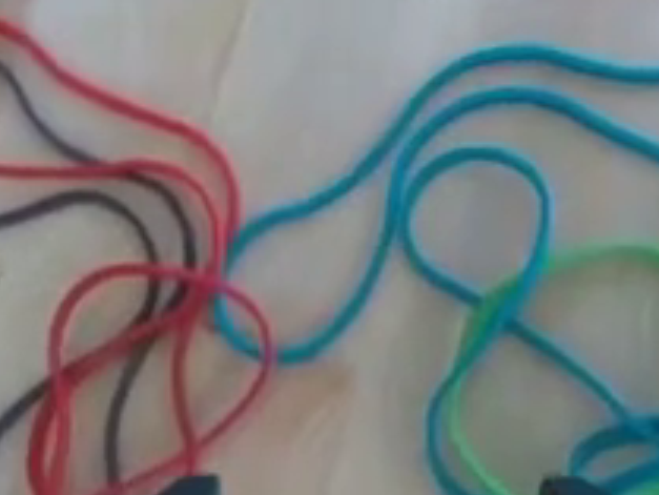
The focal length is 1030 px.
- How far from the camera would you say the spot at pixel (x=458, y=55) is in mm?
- approx. 221 millimetres
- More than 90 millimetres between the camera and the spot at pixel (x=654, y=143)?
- yes
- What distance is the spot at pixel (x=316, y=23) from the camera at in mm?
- approx. 225 millimetres
